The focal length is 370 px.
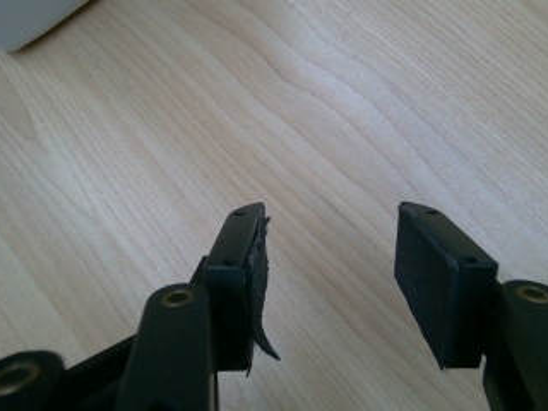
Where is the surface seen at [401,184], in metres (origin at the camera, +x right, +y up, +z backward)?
(0.056, 0.009, -0.159)

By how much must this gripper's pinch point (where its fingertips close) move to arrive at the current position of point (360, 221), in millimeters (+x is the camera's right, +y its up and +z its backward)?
(21, 2, -47)

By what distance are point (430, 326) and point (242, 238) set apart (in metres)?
0.05

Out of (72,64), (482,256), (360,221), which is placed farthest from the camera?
(72,64)

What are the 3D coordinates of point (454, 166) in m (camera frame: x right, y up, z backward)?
(0.079, 0.017, -0.157)

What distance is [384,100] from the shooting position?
6.55 inches

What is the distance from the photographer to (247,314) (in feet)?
0.24

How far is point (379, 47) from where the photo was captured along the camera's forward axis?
171 millimetres

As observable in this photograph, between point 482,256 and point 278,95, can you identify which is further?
point 278,95

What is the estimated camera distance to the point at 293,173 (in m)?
0.17

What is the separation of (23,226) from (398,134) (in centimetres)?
17.6

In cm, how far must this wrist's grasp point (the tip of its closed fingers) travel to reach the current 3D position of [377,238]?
5.3

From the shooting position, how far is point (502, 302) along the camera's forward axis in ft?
0.21

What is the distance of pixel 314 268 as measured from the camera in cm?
15.8

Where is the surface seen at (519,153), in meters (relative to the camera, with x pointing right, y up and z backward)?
(0.108, 0.023, -0.155)

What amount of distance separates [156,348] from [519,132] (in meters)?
0.17

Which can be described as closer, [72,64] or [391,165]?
[391,165]

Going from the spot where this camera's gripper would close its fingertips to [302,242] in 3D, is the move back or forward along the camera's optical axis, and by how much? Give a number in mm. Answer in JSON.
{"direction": "forward", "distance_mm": 49}

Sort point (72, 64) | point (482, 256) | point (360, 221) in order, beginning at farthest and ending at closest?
point (72, 64)
point (360, 221)
point (482, 256)

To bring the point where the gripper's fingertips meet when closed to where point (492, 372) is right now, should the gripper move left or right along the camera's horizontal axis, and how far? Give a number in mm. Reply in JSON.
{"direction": "right", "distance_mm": 25}

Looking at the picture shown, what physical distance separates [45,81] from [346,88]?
14.7 cm

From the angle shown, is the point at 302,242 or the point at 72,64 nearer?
the point at 302,242

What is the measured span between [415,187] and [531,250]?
5.5cm

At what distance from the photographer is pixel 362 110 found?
0.17 metres

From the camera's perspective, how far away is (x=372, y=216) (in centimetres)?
15.8

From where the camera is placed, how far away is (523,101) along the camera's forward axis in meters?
0.16

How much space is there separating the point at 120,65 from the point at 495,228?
189 mm
